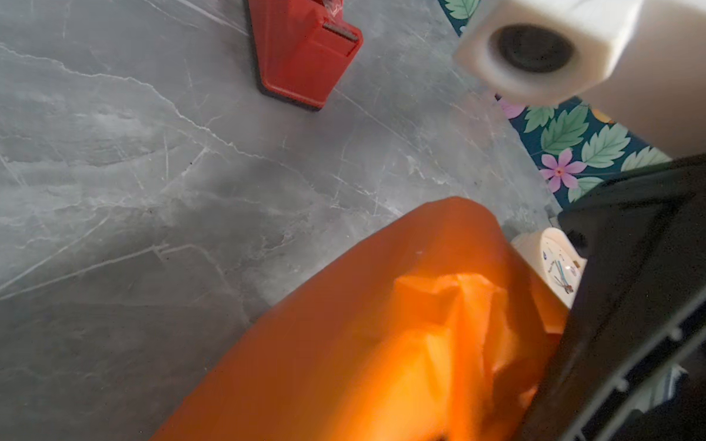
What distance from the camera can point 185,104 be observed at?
0.819 feet

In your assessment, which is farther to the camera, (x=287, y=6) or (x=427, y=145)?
(x=427, y=145)

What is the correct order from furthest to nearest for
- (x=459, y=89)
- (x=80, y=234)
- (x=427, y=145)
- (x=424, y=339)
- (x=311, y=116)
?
(x=459, y=89), (x=427, y=145), (x=311, y=116), (x=80, y=234), (x=424, y=339)

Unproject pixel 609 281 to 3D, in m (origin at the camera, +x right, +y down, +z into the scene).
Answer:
(0.066, 0.016, 0.120)

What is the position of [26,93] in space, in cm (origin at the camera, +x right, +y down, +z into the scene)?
(-17.0, -6.3, 18.1)

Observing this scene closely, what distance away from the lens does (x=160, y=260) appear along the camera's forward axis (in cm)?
19.6

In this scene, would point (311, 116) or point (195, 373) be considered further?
point (311, 116)

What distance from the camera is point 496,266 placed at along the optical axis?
0.13m

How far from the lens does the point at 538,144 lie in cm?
69.5

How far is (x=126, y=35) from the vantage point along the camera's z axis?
0.787 feet

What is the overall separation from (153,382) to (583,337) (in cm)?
16.8

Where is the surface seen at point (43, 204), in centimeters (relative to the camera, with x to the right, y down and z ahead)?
(-14.9, -0.7, 16.6)

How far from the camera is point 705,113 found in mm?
125

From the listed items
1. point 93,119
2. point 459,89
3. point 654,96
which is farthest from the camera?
point 459,89

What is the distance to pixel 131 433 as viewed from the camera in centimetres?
15.6

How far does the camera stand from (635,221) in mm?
132

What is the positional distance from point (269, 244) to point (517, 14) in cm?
18.4

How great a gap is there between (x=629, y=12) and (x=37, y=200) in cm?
22.0

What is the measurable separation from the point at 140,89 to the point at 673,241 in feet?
0.83

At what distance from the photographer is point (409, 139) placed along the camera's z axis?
0.43 metres

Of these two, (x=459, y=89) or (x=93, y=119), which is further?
(x=459, y=89)

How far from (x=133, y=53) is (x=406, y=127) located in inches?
10.77
